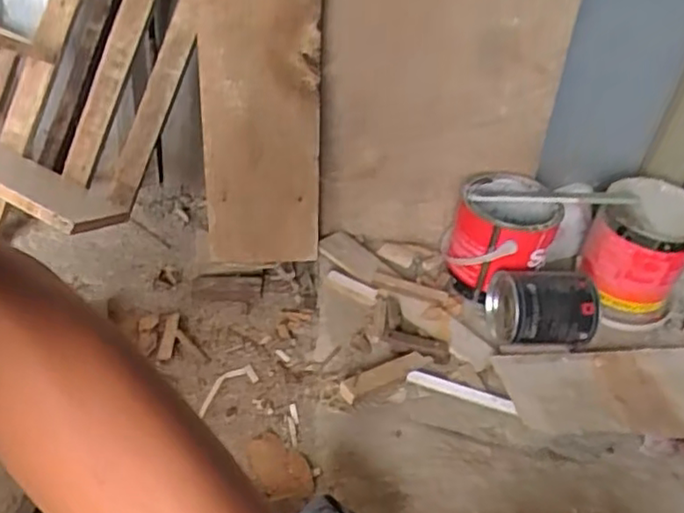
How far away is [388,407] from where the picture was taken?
0.89m

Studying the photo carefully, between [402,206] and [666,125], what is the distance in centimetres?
46.0

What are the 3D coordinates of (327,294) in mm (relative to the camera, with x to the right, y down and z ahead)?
(-23, 62, 1068)

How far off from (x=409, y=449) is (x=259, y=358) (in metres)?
0.27

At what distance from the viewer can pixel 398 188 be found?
113.9 cm

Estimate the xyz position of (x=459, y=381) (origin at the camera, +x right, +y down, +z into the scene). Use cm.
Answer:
(16.4, 17.5, 93.7)

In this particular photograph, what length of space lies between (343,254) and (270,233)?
14.3 cm

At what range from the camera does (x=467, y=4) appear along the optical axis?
3.265 feet

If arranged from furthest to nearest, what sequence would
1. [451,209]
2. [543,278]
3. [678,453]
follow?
[451,209], [543,278], [678,453]

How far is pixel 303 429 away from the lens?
2.900 ft

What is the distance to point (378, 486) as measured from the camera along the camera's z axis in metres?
0.79

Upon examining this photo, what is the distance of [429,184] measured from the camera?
3.740ft

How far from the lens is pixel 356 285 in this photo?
1.06 m

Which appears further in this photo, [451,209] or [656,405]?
[451,209]

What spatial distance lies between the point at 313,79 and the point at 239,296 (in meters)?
0.36

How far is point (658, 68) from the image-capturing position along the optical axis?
1.08 m

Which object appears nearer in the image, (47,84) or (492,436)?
(492,436)

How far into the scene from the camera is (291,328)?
3.388 ft

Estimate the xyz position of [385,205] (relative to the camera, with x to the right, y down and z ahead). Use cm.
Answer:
(7.5, -8.9, 114.9)

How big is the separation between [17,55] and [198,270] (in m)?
0.43

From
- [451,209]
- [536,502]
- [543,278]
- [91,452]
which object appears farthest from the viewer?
[451,209]

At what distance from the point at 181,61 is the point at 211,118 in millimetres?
98

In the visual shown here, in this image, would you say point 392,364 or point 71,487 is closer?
point 71,487
